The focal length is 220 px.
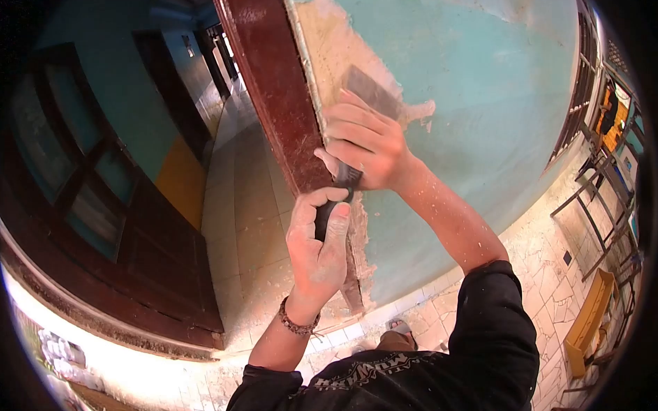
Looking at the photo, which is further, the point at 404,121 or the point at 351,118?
the point at 404,121

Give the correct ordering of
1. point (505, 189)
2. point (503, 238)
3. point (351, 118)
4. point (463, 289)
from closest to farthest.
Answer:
point (351, 118)
point (463, 289)
point (505, 189)
point (503, 238)

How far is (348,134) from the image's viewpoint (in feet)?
0.662

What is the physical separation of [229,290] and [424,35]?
1.594 m

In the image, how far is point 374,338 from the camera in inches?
44.92

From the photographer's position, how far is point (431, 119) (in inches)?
11.43

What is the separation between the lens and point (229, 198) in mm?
1846

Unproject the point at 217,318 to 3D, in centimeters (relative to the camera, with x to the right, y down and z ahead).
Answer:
(-71.1, 73.1, 110.5)

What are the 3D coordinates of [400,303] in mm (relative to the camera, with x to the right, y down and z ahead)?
(454, 621, 1209)

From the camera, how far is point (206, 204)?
1.969m

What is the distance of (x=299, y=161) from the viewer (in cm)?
26.8

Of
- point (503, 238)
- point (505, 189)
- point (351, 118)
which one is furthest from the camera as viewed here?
point (503, 238)

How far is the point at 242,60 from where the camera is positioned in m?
0.161

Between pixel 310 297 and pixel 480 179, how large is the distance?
571 millimetres

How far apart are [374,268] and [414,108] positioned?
0.490m

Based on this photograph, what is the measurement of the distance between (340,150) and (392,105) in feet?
0.344

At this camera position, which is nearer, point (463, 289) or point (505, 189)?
point (463, 289)

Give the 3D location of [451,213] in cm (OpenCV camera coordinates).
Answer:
(16.5, 1.2, 25.5)

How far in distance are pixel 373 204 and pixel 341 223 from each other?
0.188 metres

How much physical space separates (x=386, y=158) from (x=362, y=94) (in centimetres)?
8.1

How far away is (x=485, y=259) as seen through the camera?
24.3cm

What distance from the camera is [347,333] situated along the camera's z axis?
1.170m
